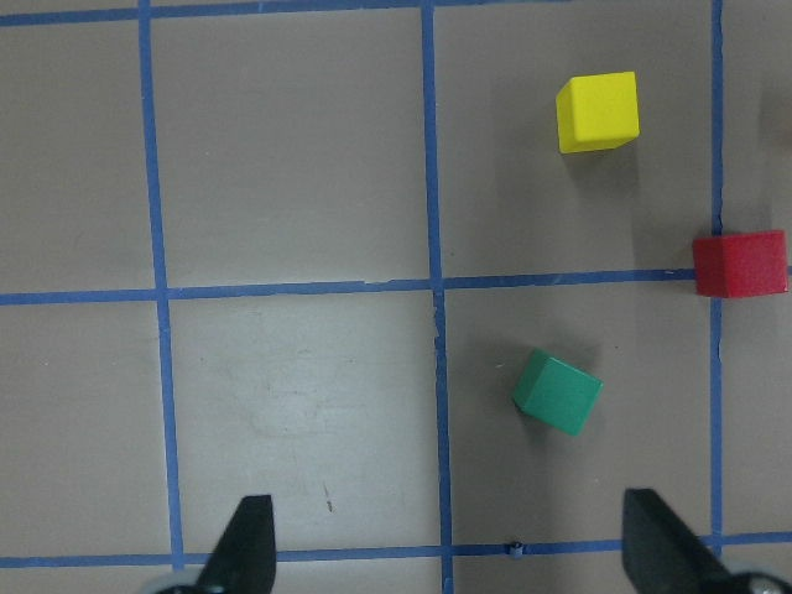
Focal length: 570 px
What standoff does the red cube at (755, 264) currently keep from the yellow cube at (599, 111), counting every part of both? 102 millimeters
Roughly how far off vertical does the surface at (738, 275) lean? 86°
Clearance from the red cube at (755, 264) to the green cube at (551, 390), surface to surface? 119 millimeters
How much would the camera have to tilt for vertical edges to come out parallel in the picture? 87°
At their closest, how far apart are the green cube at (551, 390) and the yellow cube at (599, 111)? 164 millimeters
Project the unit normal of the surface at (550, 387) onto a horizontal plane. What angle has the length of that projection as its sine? 14°
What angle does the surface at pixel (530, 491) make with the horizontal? 0°
